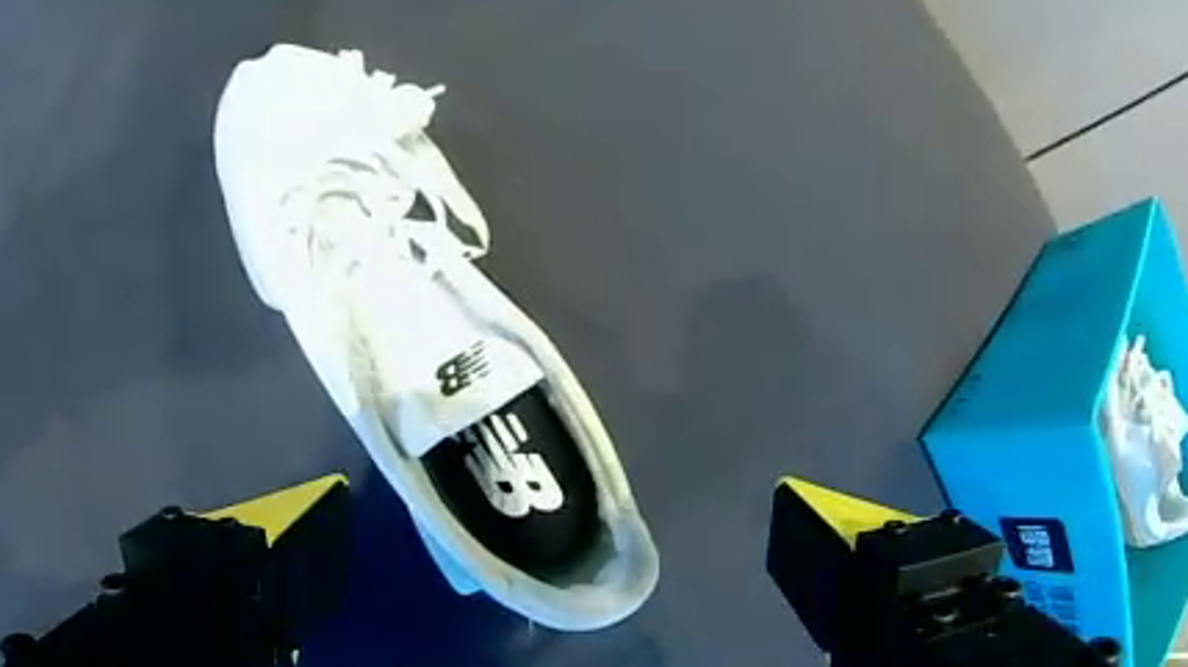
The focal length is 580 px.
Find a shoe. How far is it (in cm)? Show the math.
Pixel: (386, 305)
Opposite edges: (327, 392), (512, 302)
Span in the image = sqrt((512 - 327)^2 + (392 - 302)^2) = 206 px
Physical span ≈ 7.0 cm
Distance from the camera = focal length * physical span / span in the image = 580 * 7.0 / 206 = 19.7 cm
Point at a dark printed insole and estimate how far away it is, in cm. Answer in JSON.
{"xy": [502, 471], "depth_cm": 23.6}
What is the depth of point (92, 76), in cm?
26.0
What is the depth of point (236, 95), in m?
0.23
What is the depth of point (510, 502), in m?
0.23
